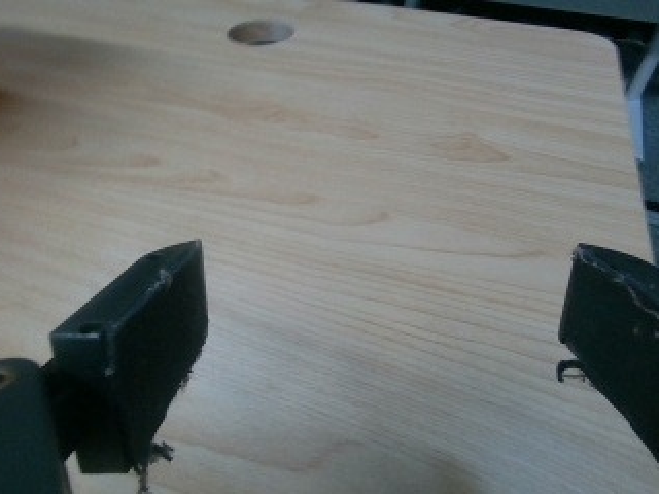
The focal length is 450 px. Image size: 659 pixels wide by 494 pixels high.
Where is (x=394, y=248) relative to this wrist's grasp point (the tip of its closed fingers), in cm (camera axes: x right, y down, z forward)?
(1.6, -0.6, 7.2)

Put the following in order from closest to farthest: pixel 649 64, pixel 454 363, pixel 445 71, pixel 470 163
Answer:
pixel 454 363
pixel 470 163
pixel 445 71
pixel 649 64

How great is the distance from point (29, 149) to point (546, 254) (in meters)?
0.255

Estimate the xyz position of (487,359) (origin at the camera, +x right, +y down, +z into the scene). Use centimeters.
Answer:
(5.3, 3.8, 14.9)

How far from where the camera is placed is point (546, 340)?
0.504ft

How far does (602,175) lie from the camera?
0.217 metres

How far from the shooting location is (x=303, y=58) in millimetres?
306

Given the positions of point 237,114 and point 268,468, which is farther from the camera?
point 237,114

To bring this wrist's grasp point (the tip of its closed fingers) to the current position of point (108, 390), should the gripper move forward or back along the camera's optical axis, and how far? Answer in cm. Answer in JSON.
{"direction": "back", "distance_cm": 4.9}

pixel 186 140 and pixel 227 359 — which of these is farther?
pixel 186 140

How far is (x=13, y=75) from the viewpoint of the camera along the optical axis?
0.289 metres

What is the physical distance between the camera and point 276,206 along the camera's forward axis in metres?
0.202

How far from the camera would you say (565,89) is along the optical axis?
27.6 cm

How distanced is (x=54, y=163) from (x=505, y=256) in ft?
0.716

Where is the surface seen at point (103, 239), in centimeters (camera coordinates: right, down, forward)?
(-9.4, -0.3, 18.8)

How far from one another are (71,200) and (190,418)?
126 millimetres

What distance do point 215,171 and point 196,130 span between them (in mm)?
41

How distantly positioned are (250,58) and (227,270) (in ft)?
0.624

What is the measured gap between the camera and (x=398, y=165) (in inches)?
8.76

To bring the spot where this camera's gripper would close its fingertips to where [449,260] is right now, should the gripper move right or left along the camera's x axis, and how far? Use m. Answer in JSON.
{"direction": "right", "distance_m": 0.037}

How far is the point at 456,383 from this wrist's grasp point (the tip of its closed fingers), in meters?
0.057

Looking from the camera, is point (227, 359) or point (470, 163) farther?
point (470, 163)

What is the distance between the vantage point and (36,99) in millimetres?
268

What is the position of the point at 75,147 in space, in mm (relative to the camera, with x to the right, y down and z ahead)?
(-132, -52, 234)

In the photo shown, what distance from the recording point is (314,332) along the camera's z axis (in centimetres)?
15.7

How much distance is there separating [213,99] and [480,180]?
161mm

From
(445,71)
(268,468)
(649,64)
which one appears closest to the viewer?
(268,468)
